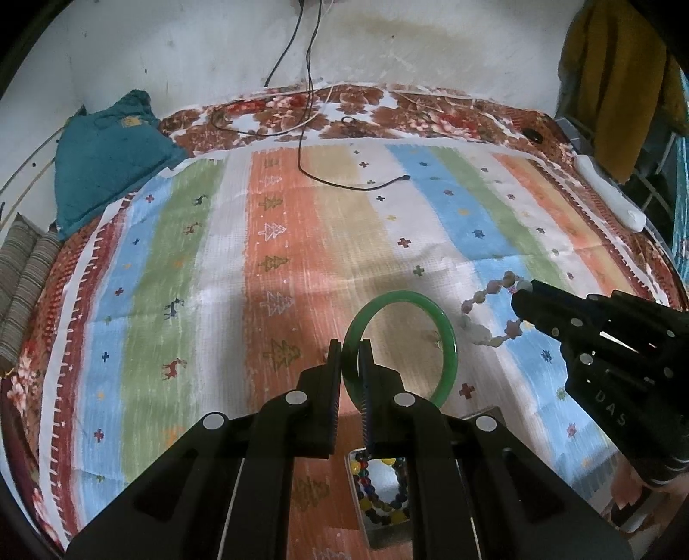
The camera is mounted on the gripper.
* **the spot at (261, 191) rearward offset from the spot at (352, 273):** 9.3 centimeters
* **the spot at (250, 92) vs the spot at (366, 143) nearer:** the spot at (366, 143)
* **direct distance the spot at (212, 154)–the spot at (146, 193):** 19.0 centimeters
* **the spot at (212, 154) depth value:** 52.5 centimeters
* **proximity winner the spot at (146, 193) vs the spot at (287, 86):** the spot at (146, 193)
